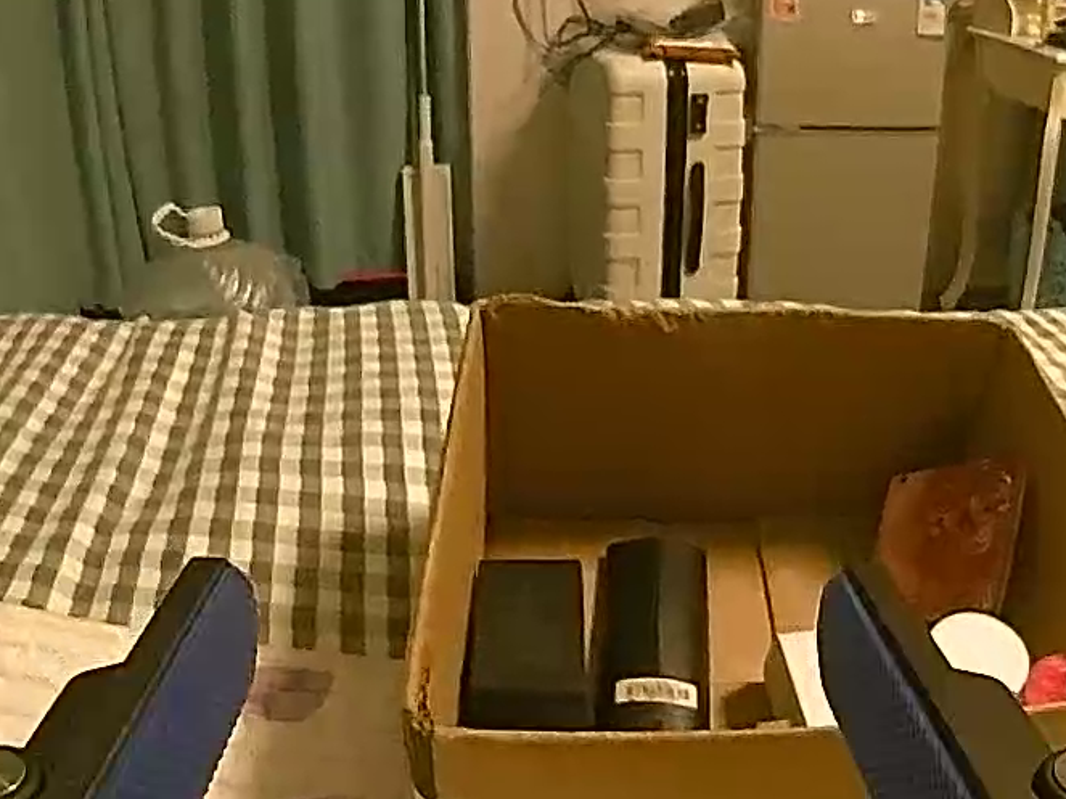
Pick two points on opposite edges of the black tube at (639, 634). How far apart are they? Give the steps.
True size ≈ 4.0 cm
Opposite edges: (595, 634), (708, 634)
Size in pixels = 708 - 595 = 113 px
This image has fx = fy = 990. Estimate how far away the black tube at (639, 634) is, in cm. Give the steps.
Depth = focal length × true size / size in pixels = 990 × 4.0 / 113 = 35.0 cm
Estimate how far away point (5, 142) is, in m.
1.710
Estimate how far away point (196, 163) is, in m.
2.177
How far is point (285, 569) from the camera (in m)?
0.379
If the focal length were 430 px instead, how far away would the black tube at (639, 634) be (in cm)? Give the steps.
Depth = focal length × true size / size in pixels = 430 × 4.0 / 113 = 15.2 cm
